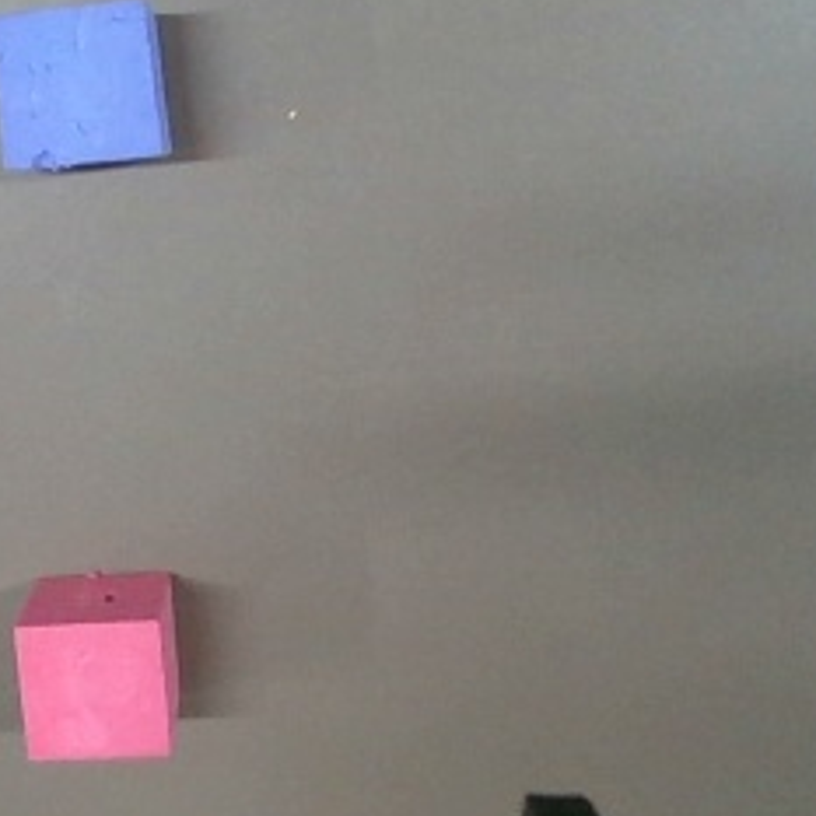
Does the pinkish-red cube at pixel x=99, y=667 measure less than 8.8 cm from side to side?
yes

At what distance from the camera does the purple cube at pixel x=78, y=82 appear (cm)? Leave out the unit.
51.4

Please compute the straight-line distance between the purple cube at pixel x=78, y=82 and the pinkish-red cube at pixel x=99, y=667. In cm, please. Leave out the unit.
23.3

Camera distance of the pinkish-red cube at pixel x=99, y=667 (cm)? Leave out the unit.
55.2

